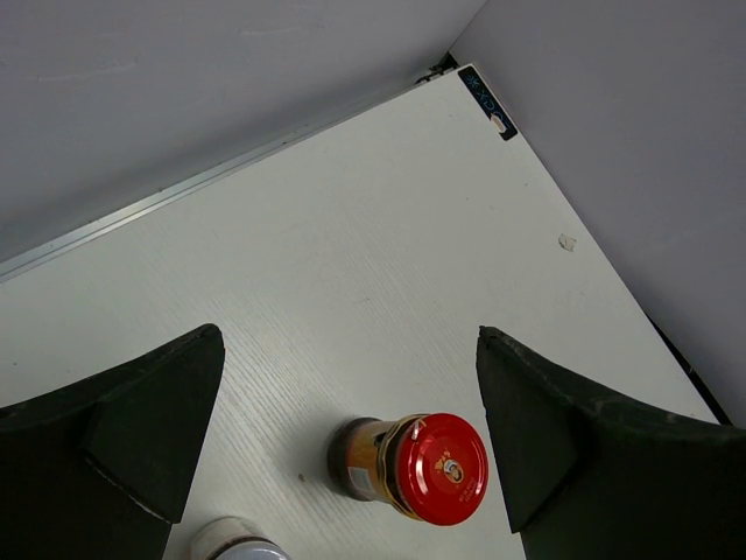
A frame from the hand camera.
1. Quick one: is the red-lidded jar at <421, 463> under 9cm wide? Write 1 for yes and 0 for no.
1
